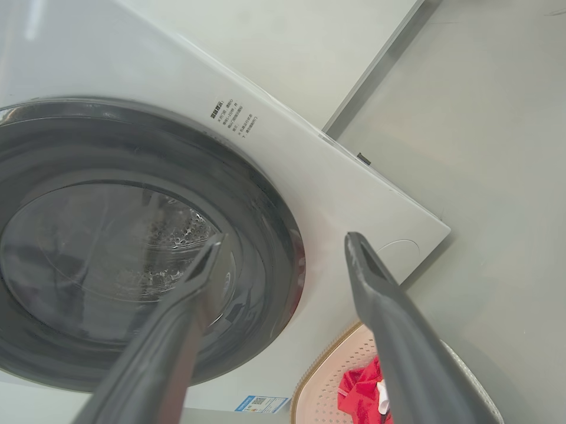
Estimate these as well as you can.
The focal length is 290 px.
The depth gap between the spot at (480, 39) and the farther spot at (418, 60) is 20.0cm.
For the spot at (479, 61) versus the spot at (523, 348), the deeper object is the spot at (479, 61).
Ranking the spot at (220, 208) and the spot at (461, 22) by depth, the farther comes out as the spot at (461, 22).
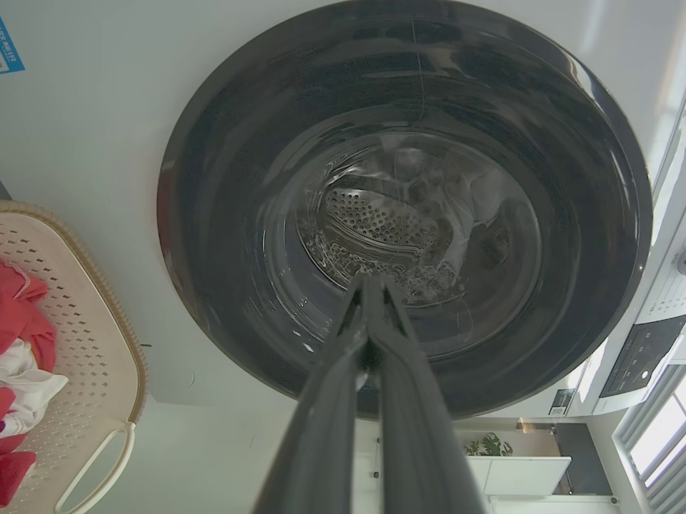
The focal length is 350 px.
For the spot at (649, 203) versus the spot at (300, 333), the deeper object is the spot at (300, 333).
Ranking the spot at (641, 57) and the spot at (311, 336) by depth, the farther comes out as the spot at (311, 336).
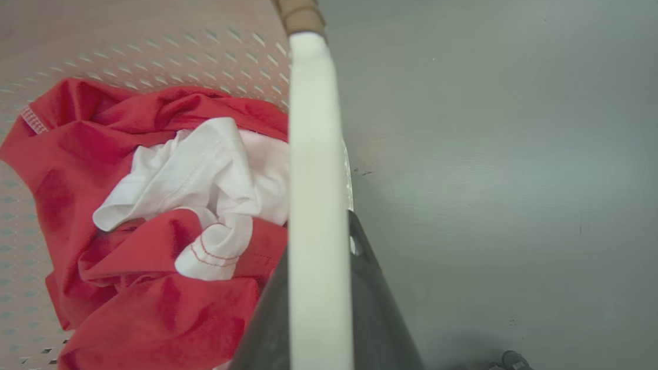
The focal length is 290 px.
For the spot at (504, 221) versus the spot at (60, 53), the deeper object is the spot at (504, 221).
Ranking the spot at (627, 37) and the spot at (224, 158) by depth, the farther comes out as the spot at (627, 37).
